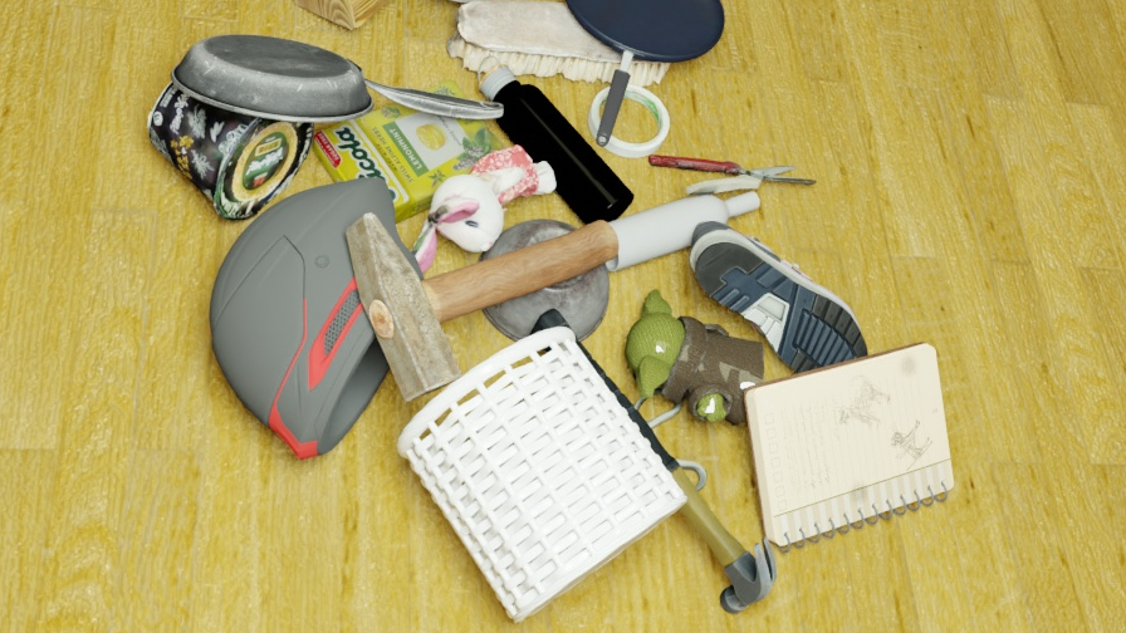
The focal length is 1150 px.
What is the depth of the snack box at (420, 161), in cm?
122.9
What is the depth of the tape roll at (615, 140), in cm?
133.3
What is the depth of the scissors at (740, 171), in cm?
130.7
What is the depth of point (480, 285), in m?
1.044
